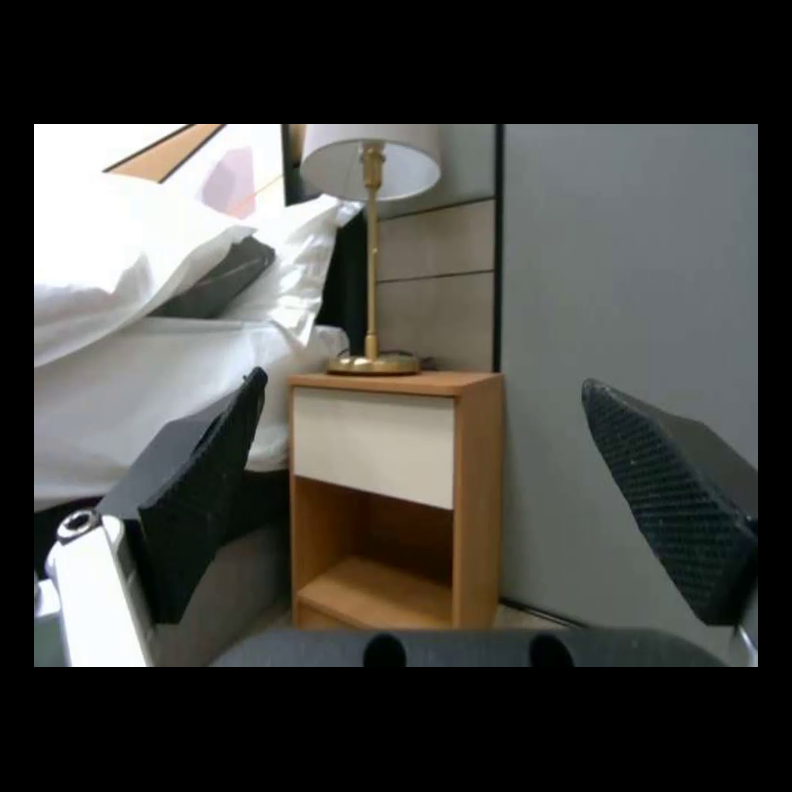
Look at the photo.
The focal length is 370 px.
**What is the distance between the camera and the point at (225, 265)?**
28.6 inches.

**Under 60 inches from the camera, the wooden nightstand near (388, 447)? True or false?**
True.

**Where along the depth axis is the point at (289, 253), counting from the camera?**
34.1 inches.

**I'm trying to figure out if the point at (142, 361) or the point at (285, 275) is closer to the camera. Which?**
The point at (142, 361).

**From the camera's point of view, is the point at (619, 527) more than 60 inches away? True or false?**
False.

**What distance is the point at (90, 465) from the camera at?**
19.5 inches.

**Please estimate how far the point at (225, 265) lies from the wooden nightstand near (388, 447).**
16.6 inches.

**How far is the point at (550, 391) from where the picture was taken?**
32.8 inches.

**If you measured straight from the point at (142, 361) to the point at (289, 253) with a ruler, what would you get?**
15.8 inches.

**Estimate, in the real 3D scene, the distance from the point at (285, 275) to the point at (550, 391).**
25.3 inches.

